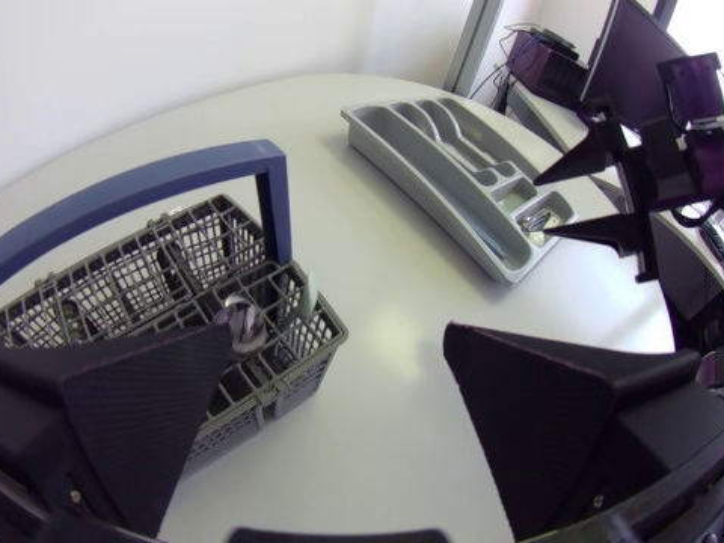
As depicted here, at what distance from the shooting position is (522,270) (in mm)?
394

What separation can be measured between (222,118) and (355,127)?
0.236m

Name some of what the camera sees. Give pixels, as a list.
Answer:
- basket (97,287)

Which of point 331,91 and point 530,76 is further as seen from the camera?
point 530,76

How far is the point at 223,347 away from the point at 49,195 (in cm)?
48.0

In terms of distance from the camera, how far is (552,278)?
1.473 feet

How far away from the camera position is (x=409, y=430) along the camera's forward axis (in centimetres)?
28.6

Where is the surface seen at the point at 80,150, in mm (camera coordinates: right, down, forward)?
(-461, -192, 395)

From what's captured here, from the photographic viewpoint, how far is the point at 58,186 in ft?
1.126

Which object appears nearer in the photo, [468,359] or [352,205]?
[468,359]

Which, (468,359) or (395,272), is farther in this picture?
(395,272)

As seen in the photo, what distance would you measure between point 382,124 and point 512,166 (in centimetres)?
23.3

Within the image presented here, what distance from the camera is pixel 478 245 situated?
1.293 feet

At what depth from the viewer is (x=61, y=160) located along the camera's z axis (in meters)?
0.371

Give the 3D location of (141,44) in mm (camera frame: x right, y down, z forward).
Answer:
(-357, -367, 379)

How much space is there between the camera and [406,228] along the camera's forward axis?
0.438 metres

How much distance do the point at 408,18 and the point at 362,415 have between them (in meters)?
1.004

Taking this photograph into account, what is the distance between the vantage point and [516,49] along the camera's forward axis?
1.037 meters
